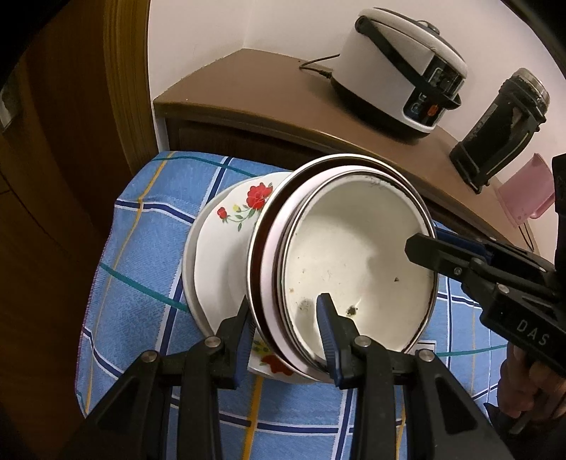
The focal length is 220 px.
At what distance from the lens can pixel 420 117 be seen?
0.232m

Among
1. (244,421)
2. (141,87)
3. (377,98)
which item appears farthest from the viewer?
(377,98)

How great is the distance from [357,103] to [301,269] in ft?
0.896

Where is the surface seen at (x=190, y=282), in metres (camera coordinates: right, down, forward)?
(-0.070, 0.031, 0.151)

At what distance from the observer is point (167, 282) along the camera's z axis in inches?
6.15

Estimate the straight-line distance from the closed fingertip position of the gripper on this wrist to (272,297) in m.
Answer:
0.035

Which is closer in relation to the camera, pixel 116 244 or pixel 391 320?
pixel 391 320

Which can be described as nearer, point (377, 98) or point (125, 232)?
point (125, 232)

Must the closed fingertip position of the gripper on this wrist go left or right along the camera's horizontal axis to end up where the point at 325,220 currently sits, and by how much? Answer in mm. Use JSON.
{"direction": "right", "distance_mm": 28}

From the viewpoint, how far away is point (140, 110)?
173 millimetres

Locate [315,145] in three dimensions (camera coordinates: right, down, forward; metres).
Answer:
(0.040, -0.121, 0.249)

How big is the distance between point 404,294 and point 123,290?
0.722 feet

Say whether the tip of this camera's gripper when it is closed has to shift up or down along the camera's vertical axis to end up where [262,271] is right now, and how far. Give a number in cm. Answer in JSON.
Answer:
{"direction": "up", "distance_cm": 2.1}

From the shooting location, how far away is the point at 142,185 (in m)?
0.200

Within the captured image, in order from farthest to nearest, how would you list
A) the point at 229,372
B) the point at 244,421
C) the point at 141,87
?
1. the point at 141,87
2. the point at 244,421
3. the point at 229,372

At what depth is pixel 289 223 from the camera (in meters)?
0.102

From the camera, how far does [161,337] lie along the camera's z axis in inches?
5.28

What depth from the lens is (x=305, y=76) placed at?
0.979 feet

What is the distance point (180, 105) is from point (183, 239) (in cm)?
17.3

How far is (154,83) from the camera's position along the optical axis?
174mm

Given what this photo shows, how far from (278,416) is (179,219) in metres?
0.192

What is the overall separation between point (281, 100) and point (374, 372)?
30.0 cm

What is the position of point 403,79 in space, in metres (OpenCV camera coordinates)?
(0.153, -0.209, 0.186)

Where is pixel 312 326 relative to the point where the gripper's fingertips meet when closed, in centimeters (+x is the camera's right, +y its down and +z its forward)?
(1.9, 1.9, -0.1)

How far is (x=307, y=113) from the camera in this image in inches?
9.65

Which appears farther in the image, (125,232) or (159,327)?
(125,232)

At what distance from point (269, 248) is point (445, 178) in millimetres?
362
